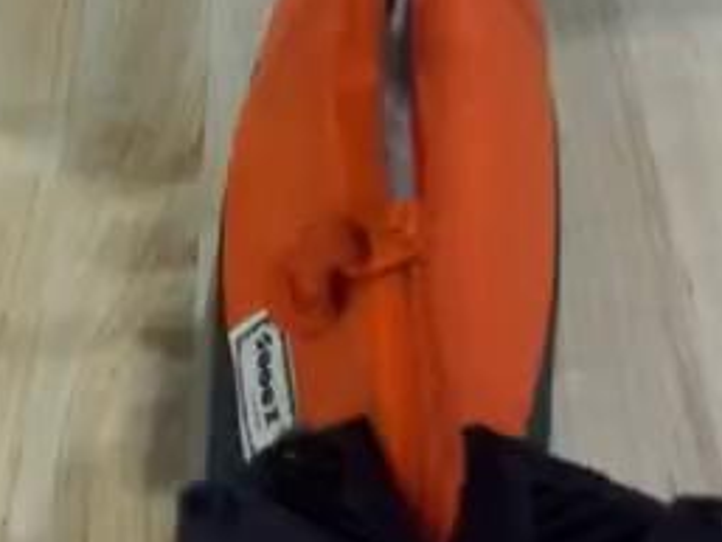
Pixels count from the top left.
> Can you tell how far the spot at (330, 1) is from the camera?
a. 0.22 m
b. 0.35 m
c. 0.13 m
a
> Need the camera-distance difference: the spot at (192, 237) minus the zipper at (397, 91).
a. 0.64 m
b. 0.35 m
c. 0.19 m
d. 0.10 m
d
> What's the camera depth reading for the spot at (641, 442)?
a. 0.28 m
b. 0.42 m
a
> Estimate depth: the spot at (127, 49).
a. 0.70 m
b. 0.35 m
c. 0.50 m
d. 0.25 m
b
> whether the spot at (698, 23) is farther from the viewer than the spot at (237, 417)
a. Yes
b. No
a
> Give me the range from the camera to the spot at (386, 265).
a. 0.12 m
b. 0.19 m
b
